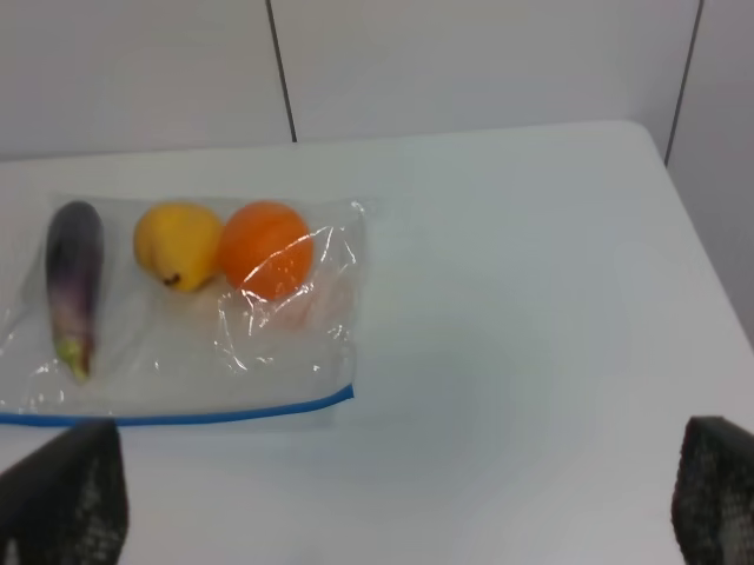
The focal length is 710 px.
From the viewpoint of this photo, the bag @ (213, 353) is 20.9 in away.
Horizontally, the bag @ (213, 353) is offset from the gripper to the left.
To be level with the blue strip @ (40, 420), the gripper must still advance 12.8 in.
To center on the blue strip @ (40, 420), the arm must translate left.
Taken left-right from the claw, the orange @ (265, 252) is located 3.4 in to the left.
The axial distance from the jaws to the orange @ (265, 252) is 16.5 in.
